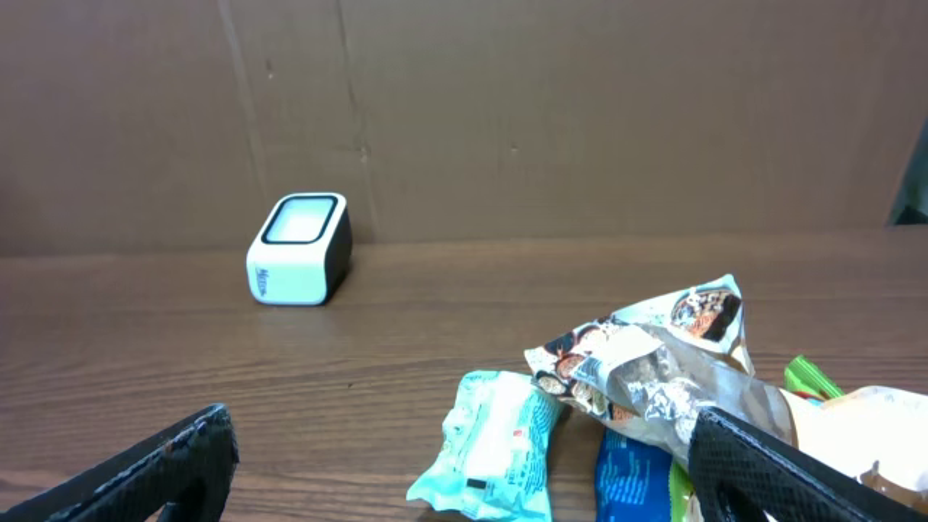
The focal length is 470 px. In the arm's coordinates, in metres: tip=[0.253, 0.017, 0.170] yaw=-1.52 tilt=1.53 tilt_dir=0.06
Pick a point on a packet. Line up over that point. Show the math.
Packet: pixel (485, 480)
Spot straight below the gripper: below the image
Error right in the image ~ 0.003 m
Error up in the image ~ 0.104 m
Image right, in the arm's axes = (cos(yaw), sin(yaw)) = (cos(-1.52), sin(-1.52)) = (0.051, -0.999)
Image up, in the arm's axes = (-sin(yaw), cos(yaw)) = (0.999, 0.051)
Move = error right * image right + error up * image up = 0.003 * (0.051, -0.999) + 0.104 * (0.999, 0.051) = (0.104, 0.002) m
Target = tip + move = (0.253, 0.017) + (0.104, 0.002) = (0.357, 0.019) m
Distance to move = sqrt(0.104**2 + 0.002**2) = 0.104 m
Lined up before moving (within 0.02 m)? 0.104 >= 0.02, so no
